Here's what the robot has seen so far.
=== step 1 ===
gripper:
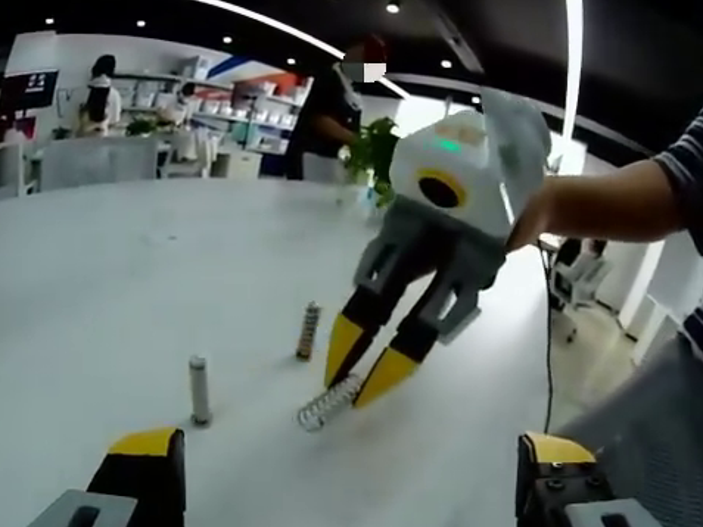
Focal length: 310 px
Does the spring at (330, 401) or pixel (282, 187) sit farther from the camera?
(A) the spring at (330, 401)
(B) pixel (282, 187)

(B) pixel (282, 187)

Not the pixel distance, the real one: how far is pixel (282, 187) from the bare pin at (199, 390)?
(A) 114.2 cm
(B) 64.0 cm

(A) 114.2 cm

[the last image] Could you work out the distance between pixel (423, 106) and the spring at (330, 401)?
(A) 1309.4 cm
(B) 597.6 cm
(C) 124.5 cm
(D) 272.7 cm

(B) 597.6 cm

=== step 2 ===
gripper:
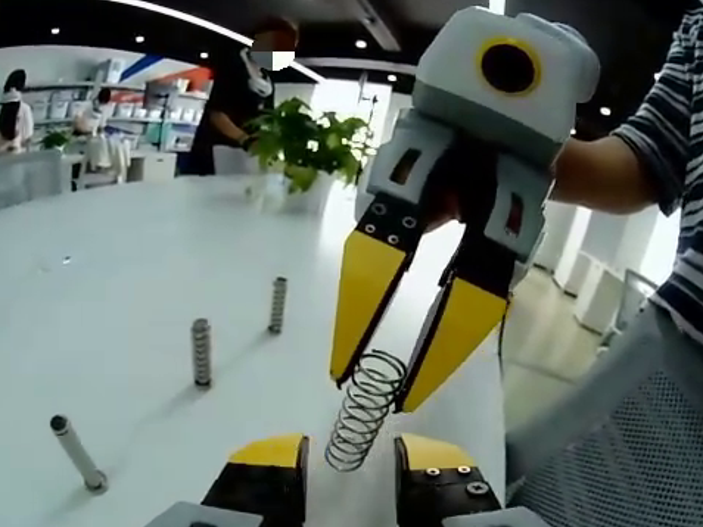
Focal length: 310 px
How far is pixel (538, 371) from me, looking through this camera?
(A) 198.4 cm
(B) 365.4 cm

(A) 198.4 cm

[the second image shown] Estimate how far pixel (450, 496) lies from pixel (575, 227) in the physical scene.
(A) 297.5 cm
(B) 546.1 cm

(B) 546.1 cm

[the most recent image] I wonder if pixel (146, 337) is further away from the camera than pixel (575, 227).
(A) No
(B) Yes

(A) No

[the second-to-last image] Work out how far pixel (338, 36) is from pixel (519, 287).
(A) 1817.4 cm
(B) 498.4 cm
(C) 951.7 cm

(B) 498.4 cm

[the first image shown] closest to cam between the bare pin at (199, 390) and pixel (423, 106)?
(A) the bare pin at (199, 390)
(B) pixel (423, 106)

(A) the bare pin at (199, 390)

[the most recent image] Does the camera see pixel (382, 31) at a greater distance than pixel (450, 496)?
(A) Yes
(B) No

(A) Yes

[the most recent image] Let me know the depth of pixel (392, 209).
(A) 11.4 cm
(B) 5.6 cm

(A) 11.4 cm

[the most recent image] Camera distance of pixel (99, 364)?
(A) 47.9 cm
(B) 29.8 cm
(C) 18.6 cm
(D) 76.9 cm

(C) 18.6 cm

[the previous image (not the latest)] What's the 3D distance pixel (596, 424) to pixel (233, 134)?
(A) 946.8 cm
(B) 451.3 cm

(B) 451.3 cm

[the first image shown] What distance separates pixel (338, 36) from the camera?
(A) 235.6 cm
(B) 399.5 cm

(B) 399.5 cm

